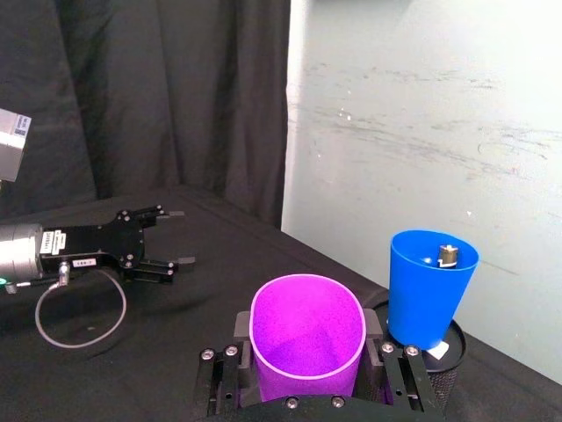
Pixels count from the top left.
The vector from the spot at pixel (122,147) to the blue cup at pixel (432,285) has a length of 73.9cm.
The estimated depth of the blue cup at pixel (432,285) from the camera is 23.9cm.
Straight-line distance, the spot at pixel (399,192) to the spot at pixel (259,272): 41.6cm.
